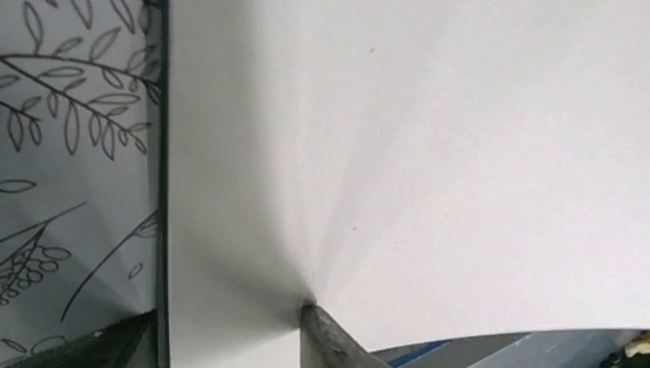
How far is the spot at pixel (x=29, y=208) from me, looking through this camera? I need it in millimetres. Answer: Seen from the camera, the spot at pixel (x=29, y=208) lies at a depth of 82 millimetres.
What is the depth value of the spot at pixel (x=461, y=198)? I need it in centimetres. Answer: Looking through the camera, the spot at pixel (x=461, y=198) is about 14.3 centimetres away.
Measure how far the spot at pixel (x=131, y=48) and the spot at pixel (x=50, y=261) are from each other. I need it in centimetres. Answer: The spot at pixel (x=131, y=48) and the spot at pixel (x=50, y=261) are 4.0 centimetres apart.
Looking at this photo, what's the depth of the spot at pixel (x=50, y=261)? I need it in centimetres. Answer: The distance from the camera to the spot at pixel (x=50, y=261) is 9.1 centimetres.
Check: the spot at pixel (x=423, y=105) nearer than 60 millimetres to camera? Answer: Nope
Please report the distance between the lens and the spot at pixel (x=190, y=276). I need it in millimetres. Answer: The range from the camera to the spot at pixel (x=190, y=276) is 115 millimetres.
